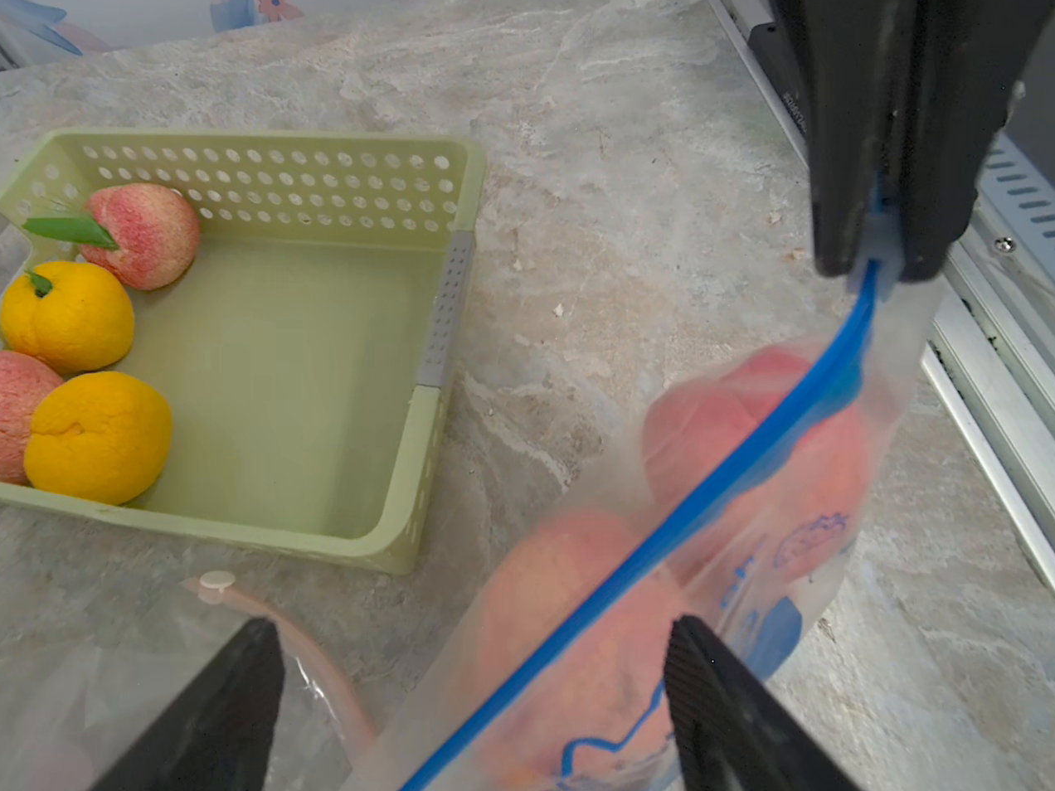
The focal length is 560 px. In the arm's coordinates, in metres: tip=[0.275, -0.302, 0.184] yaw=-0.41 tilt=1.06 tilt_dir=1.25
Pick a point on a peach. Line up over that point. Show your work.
Peach: pixel (148, 218)
Where the gripper would land: (538, 682)
Gap right in the picture ≈ -0.224 m
Gap up in the picture ≈ 0.230 m
Picture right, in the arm's axes = (cos(yaw), sin(yaw)) = (cos(-0.41), sin(-0.41)) = (0.917, -0.399)
Picture up, in the arm's axes = (-sin(yaw), cos(yaw)) = (0.399, 0.917)
Move = gap right × picture right + gap up × picture up = -0.224 × (0.917, -0.399) + 0.230 × (0.399, 0.917) = (-0.114, 0.300) m
Target = tip + move = (0.275, -0.302) + (-0.114, 0.300) = (0.161, -0.002) m
Length of the move = √((-0.114)² + 0.300²) = 0.321 m
Lined up already (within 0.02 m)? 0.321 ≥ 0.02, so no
